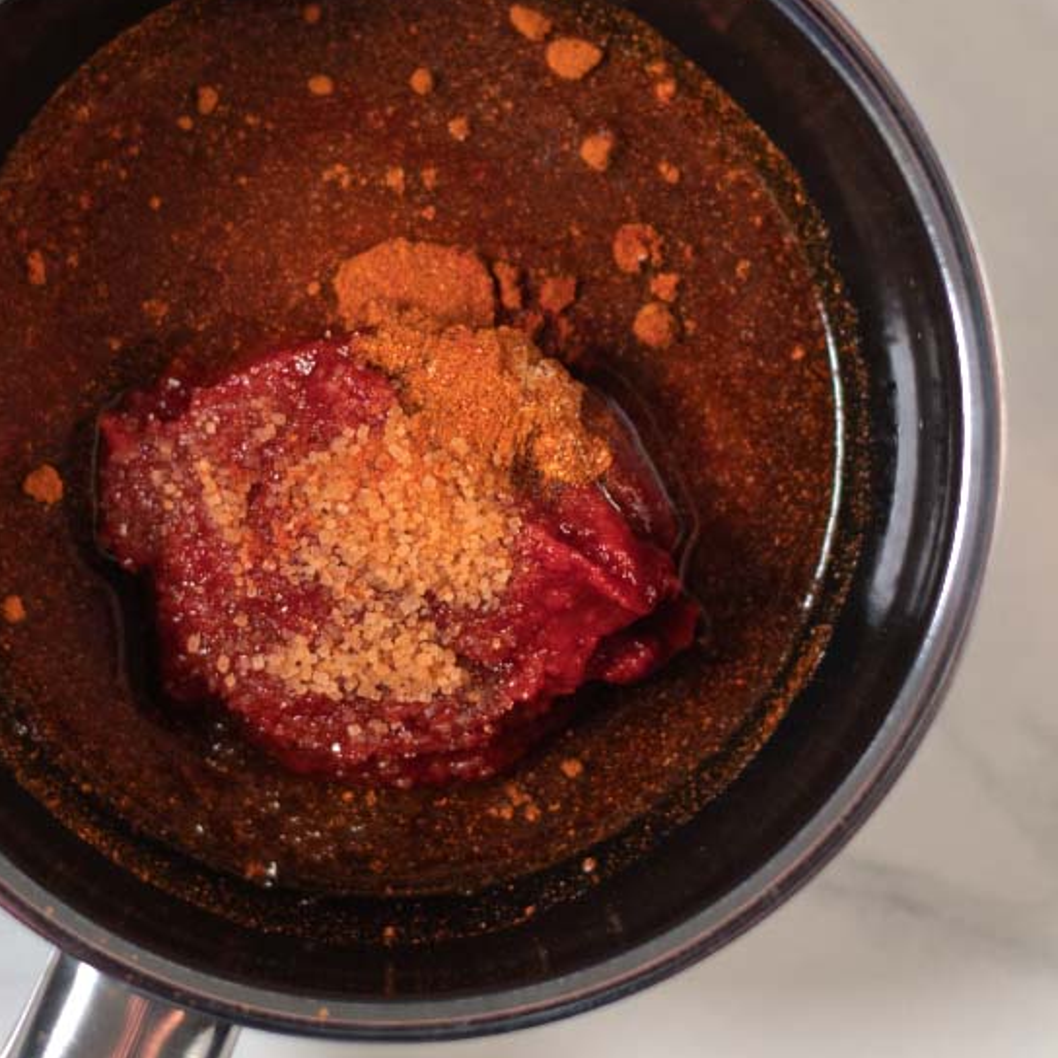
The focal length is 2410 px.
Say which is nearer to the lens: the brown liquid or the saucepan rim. the saucepan rim
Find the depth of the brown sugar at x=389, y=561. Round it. 33 centimeters
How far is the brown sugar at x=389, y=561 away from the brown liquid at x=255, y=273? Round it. 5 centimeters
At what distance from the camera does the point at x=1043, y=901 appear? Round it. 37 centimeters
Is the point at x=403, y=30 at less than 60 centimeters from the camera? yes
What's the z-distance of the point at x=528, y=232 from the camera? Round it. 35 centimeters
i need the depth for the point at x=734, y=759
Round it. 35 centimeters
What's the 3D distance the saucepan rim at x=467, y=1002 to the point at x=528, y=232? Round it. 11 centimeters
